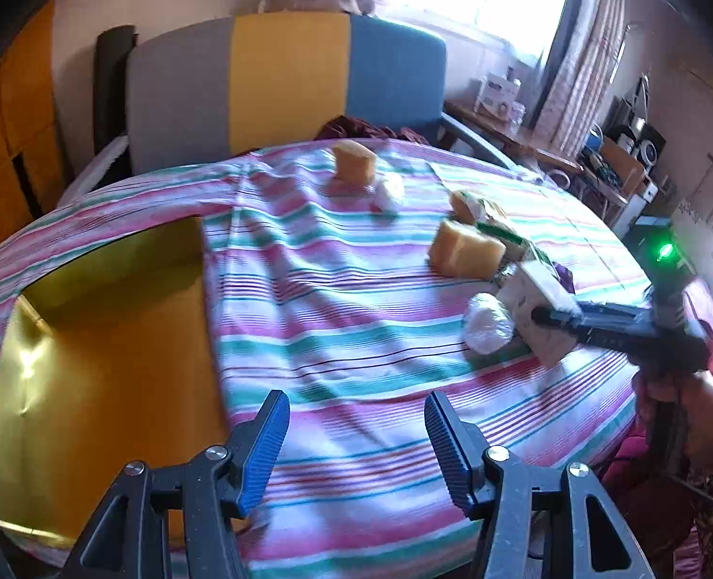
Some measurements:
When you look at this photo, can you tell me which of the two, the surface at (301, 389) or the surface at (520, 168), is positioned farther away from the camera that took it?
the surface at (520, 168)
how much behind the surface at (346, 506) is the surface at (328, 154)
roughly 313 mm
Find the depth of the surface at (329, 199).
roughly 382 mm
